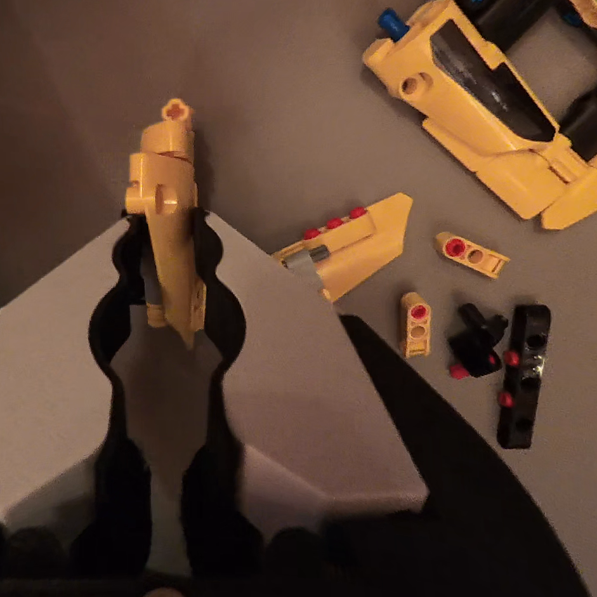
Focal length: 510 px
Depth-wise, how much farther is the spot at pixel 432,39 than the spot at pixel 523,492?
0.072 meters
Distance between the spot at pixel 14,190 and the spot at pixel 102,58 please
0.053 meters
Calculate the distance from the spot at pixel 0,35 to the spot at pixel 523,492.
0.173 meters
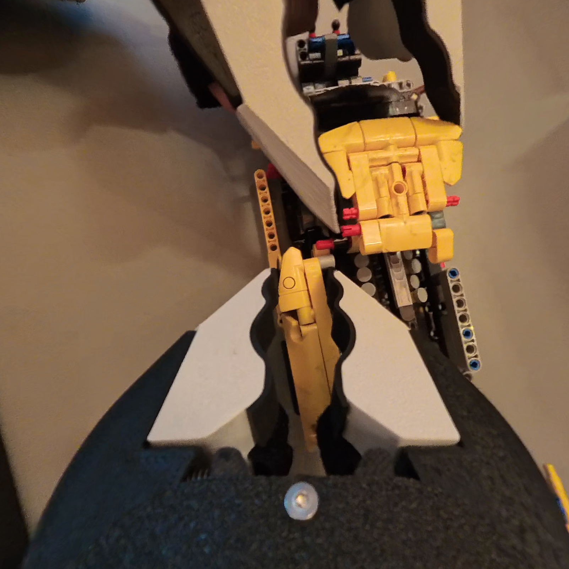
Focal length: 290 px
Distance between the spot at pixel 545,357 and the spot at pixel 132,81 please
0.339 meters
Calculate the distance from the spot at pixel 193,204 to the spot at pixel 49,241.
0.096 meters
